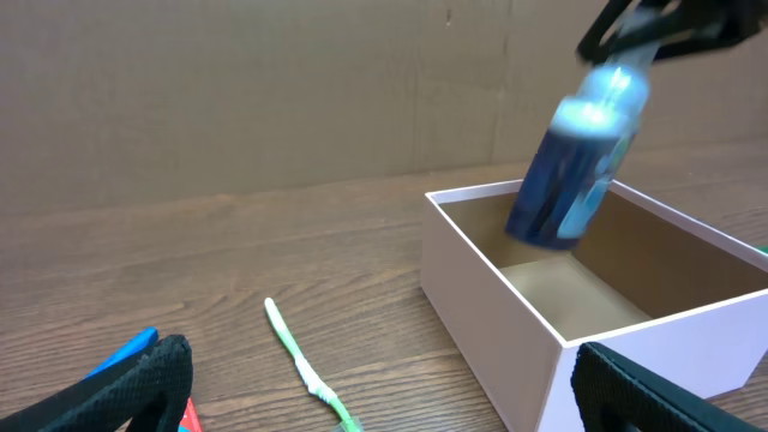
Question: As the gripper's camera sees it, which way, up or down, to aim at the green toothbrush at (318,389)? Reply in plain English.
Answer: For the jaws to point directly at the green toothbrush at (318,389), the camera frame direction is down.

Question: left or right of the jaws: the green toothbrush at (318,389)
Reply in plain English.
Answer: Aligning the TCP with the green toothbrush at (318,389) requires a shift to the left.

Question: tcp to the green toothbrush at (318,389) along the approach axis, how far
Use centimeters. Reply in plain English.
Answer: The approach-axis offset between the TCP and the green toothbrush at (318,389) is 12.3cm.

